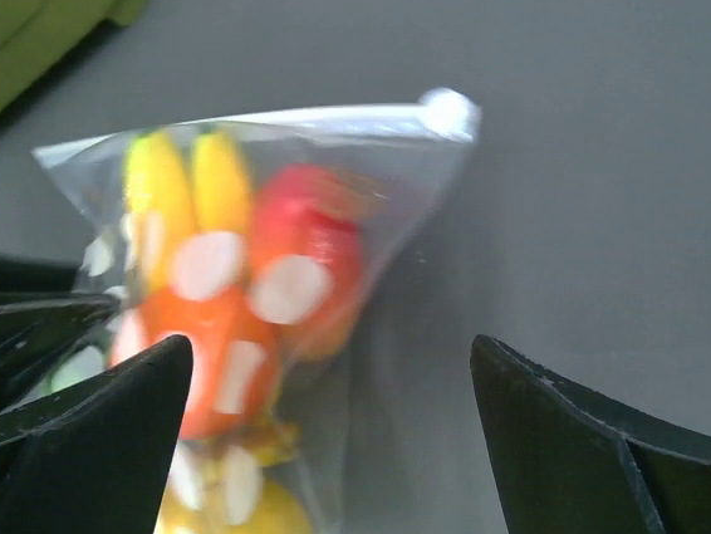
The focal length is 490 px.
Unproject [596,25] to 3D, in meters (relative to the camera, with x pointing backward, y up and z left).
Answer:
(-0.272, 0.132, -0.131)

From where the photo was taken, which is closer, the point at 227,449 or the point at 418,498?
the point at 227,449

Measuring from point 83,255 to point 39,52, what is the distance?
152mm

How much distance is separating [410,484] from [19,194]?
37.8 centimetres

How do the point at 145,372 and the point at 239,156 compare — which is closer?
the point at 145,372

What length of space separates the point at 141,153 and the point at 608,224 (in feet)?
0.784

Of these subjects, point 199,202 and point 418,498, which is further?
point 418,498

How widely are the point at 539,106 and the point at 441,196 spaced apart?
72 mm

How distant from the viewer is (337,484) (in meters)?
0.282

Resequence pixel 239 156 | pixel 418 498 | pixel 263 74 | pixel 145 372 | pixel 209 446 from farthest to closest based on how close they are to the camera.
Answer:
pixel 263 74, pixel 418 498, pixel 239 156, pixel 209 446, pixel 145 372

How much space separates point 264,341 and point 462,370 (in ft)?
0.379

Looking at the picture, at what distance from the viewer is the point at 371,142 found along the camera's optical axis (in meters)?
0.286

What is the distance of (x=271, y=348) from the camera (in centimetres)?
21.6

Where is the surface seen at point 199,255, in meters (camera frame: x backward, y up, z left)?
(-0.220, 0.005, 0.071)

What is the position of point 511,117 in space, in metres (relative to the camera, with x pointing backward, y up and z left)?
(-0.280, 0.084, -0.088)

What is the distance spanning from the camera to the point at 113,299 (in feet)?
0.892

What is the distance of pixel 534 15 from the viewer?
28.3 cm

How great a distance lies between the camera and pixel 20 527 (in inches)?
2.65

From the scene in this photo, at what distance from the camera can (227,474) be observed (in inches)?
8.31

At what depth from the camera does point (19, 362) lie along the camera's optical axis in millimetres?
243

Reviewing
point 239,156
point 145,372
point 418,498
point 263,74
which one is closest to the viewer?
point 145,372

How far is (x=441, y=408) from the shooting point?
270mm

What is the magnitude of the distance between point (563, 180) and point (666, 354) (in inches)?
3.99
